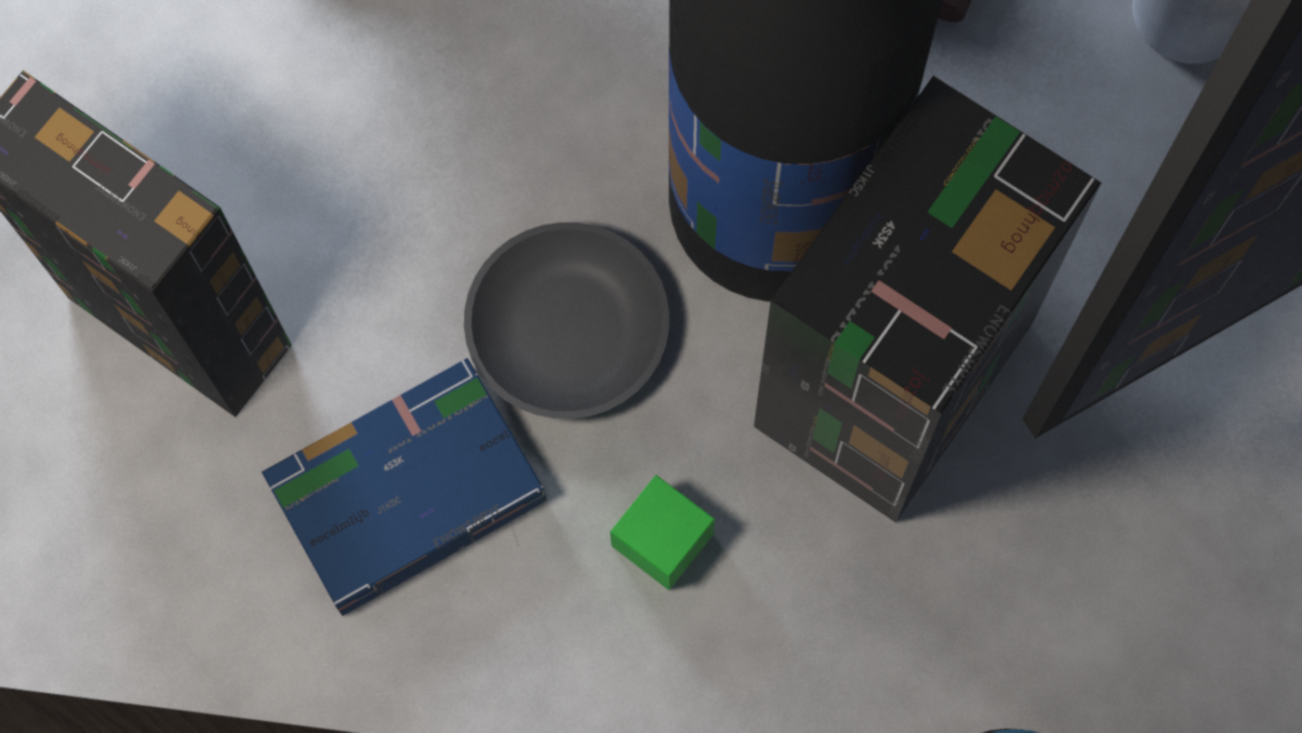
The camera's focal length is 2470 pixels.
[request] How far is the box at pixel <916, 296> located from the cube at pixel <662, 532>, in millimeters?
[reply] around 169 mm
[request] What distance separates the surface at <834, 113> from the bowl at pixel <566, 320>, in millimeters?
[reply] around 216 mm
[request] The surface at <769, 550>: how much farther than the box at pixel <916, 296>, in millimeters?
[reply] around 147 mm
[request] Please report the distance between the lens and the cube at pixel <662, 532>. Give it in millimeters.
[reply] around 923 mm
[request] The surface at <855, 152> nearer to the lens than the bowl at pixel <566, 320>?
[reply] yes
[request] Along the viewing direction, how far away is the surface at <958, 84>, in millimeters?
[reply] around 1002 mm
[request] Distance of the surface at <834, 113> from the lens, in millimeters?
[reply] around 786 mm
